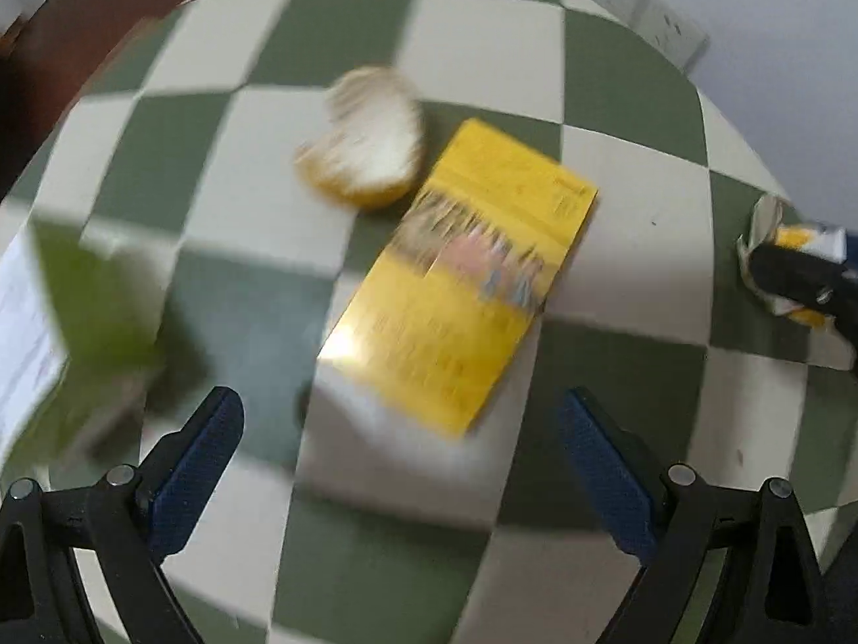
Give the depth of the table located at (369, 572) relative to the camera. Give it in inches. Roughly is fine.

Somewhere near 5 inches.

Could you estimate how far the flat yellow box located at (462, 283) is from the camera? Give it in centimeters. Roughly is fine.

14 centimeters from the camera.

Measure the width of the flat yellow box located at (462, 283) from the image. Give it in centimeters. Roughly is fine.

About 6 centimeters.

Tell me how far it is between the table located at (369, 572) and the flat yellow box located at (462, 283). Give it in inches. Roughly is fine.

The distance is about 5 inches.

